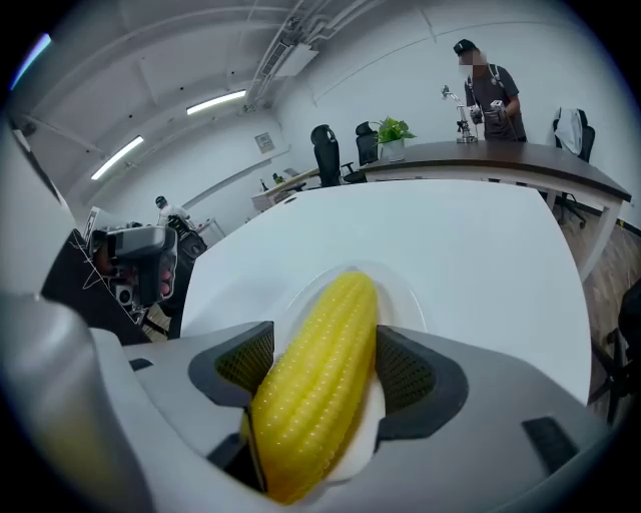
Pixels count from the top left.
Based on this photo, what's the distance between the spot at pixel (233, 291) and the spot at pixel (213, 216)?
1: 473cm 2: 844cm
1

Straight-line distance, the spot at pixel (349, 160) to the spot at pixel (254, 176)?
1: 170cm 2: 291cm 3: 497cm
2

Which one's further back, the spot at pixel (233, 291) or the spot at pixel (349, 160)?
1: the spot at pixel (349, 160) 2: the spot at pixel (233, 291)
1

Relative to the camera, is the spot at pixel (409, 205) nearer than the spot at pixel (254, 176)?
1: Yes 2: No
1

Find the distance between the spot at pixel (225, 133) and the camera.
1: 513cm 2: 132cm 3: 208cm 4: 326cm
4

